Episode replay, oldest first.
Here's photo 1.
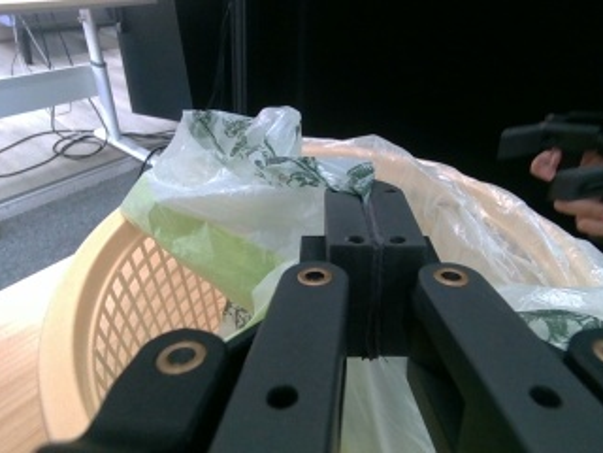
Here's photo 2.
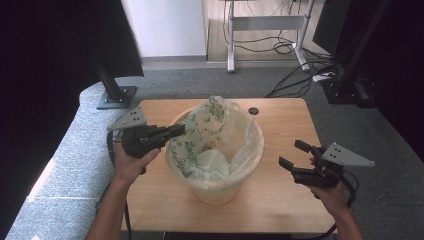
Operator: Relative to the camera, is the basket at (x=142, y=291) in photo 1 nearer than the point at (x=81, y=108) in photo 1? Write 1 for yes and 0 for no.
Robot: 1
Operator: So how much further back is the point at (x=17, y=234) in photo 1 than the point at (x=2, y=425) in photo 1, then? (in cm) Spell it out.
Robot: one hundred twenty centimetres
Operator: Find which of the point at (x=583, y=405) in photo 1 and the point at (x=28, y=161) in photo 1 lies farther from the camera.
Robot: the point at (x=28, y=161) in photo 1
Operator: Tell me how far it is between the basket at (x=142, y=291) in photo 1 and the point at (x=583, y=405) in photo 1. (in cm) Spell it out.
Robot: twenty-four centimetres
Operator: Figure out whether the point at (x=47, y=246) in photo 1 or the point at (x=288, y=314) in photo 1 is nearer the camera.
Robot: the point at (x=288, y=314) in photo 1
